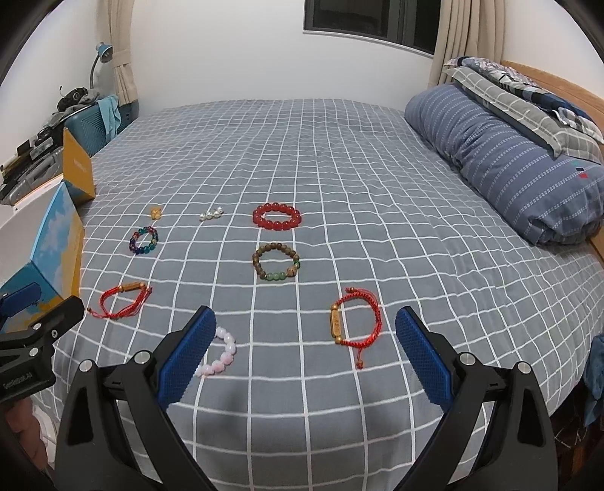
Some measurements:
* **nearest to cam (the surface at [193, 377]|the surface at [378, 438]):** The surface at [378, 438]
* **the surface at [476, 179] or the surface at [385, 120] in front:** The surface at [476, 179]
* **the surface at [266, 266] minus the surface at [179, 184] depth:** -6.5 in
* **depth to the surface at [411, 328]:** 3.6 in
